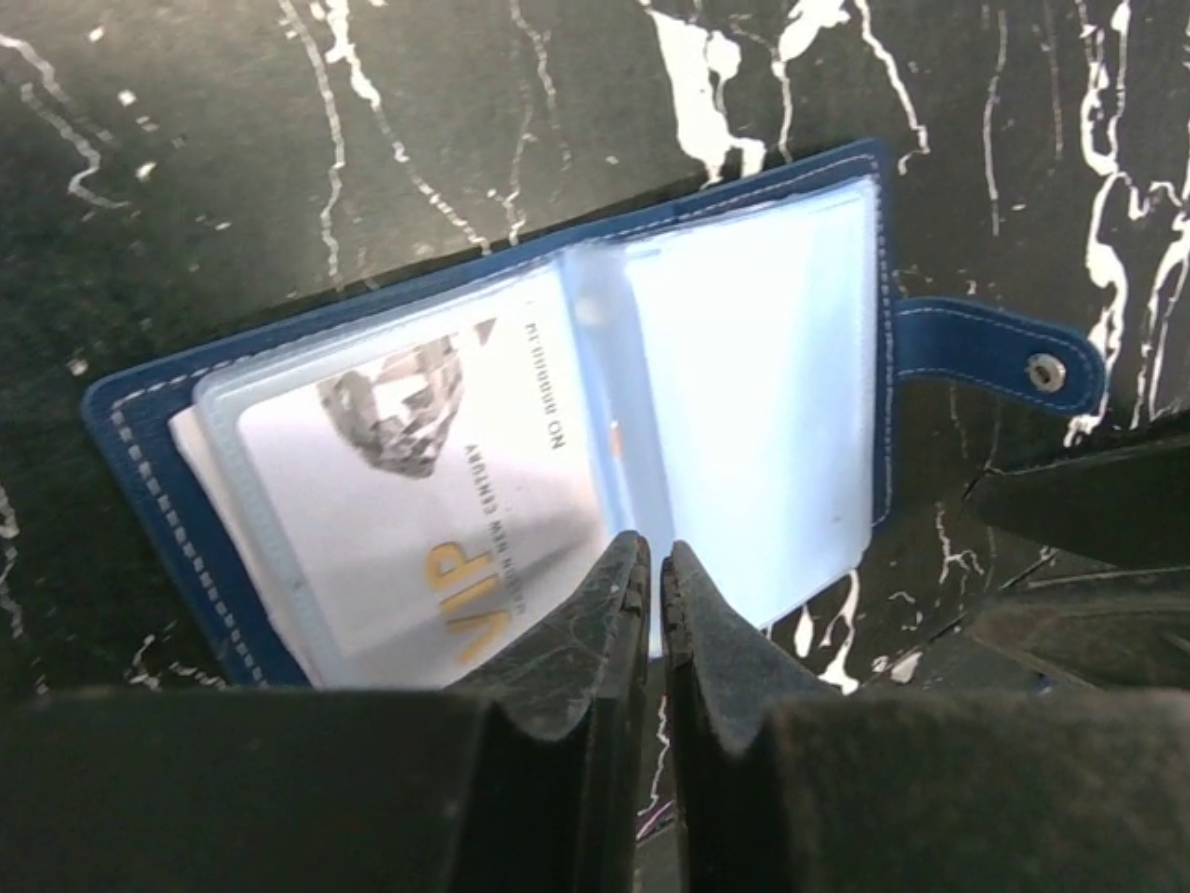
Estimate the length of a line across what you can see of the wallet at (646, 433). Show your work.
Real size ≈ 17.7 cm
Endpoints: (179, 583), (1014, 315)
Apparent size = √((1014 − 179)² + (583 − 315)²) = 877 px
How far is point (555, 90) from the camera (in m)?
0.14
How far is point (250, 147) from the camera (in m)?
0.12
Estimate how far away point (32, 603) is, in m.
0.12
